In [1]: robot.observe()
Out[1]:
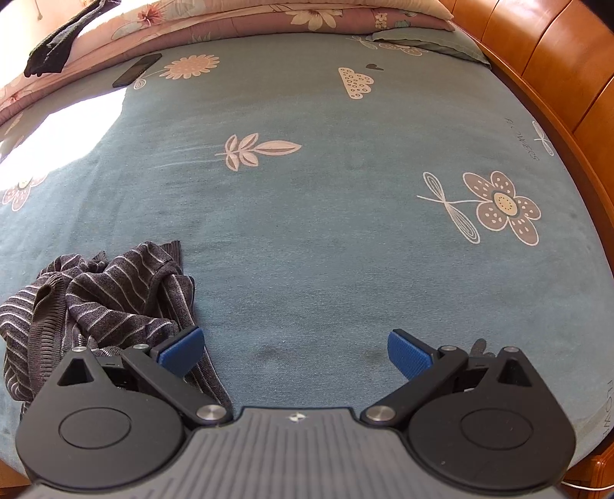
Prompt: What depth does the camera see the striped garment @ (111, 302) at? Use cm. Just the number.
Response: 22.5

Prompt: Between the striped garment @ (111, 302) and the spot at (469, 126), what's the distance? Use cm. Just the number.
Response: 63.5

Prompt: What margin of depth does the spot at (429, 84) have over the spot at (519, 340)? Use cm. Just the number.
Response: 23.5

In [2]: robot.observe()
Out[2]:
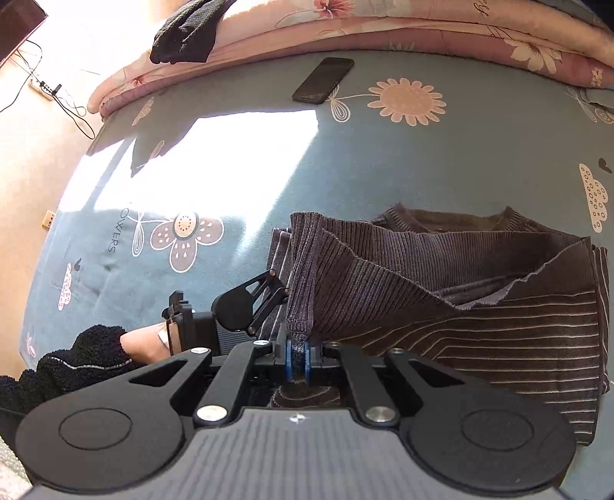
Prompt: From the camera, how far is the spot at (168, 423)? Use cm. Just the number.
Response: 5.1

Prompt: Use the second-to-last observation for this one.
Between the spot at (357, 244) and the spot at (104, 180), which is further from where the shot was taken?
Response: spot at (104, 180)

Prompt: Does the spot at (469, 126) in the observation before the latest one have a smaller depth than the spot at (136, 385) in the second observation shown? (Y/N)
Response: N

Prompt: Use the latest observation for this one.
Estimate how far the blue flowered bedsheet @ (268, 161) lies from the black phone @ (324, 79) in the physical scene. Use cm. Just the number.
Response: 23.9

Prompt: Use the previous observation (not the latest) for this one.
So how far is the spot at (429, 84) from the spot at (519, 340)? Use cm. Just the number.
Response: 55.7

